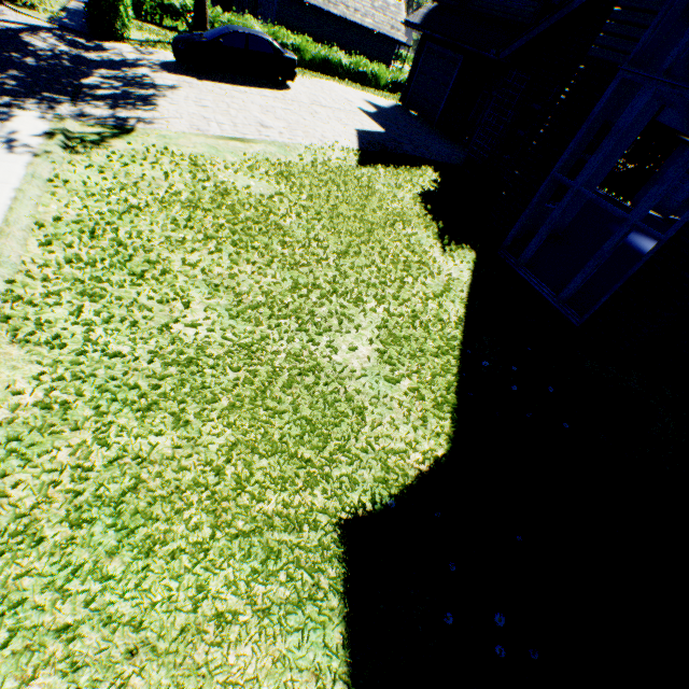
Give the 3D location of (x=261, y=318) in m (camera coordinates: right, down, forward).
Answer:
(-1.31, -0.41, 5.40)

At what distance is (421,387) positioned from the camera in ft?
16.0

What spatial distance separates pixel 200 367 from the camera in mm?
4465

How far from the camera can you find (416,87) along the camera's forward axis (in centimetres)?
1922

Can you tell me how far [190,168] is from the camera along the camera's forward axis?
25.7ft

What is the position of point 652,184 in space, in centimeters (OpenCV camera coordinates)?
(1620, -840, 1809)

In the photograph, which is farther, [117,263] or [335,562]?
[117,263]

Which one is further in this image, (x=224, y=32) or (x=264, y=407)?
(x=224, y=32)

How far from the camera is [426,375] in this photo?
16.7 ft

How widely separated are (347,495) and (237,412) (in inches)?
63.8

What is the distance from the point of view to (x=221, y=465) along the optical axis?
3.64 meters

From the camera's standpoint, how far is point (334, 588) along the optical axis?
3.17 metres

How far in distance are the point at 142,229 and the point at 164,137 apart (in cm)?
448

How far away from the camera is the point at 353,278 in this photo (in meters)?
6.45

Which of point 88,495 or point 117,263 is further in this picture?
point 117,263

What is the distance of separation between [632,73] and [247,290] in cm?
720

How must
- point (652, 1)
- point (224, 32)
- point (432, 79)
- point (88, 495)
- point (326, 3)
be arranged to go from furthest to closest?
point (326, 3) > point (432, 79) > point (224, 32) > point (652, 1) > point (88, 495)

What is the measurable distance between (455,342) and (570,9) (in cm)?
1044

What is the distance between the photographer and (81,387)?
3.86 meters

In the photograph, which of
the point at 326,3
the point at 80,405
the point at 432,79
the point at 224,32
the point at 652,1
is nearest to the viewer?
the point at 80,405

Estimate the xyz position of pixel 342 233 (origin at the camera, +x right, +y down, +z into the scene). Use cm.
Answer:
(-3, -241, 745)

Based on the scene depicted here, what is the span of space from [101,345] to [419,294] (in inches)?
199

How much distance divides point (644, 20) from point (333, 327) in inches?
271
